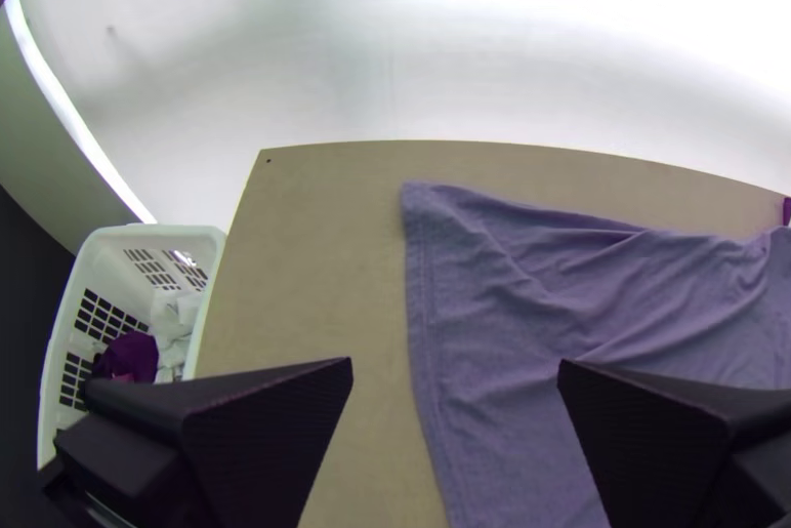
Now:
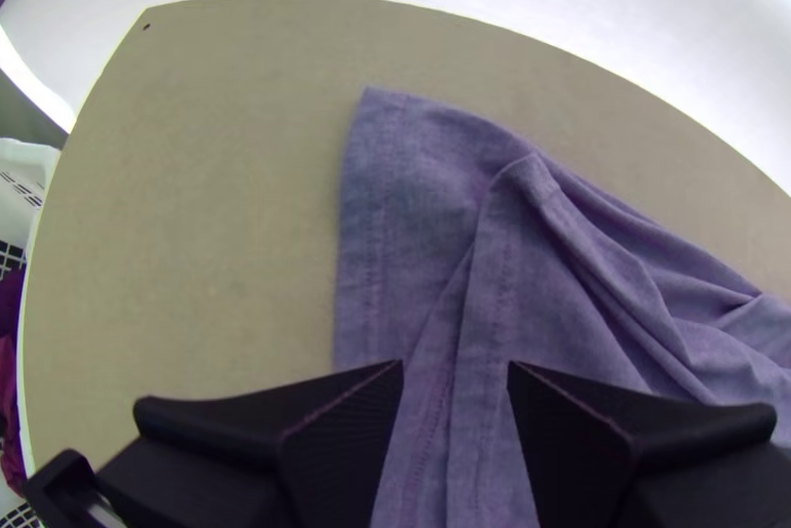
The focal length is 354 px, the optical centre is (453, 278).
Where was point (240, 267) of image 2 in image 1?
[363, 260]
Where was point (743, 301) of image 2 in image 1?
[628, 235]
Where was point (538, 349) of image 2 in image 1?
[496, 269]
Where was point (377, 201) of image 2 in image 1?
[418, 225]
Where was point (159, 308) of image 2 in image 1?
[321, 283]
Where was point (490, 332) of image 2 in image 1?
[472, 265]
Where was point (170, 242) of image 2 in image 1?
[325, 256]
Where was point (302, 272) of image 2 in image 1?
[391, 257]
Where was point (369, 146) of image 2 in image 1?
[410, 206]
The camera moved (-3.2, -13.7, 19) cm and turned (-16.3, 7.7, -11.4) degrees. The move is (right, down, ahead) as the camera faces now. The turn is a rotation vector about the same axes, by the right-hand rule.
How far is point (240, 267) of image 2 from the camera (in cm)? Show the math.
In image 1: (363, 260)
Lens distortion: too large to triangulate
Estimated depth ≈ 13.8 cm
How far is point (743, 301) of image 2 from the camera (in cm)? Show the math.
In image 1: (628, 235)
Lens distortion: too large to triangulate
Estimated depth ≈ 18.5 cm
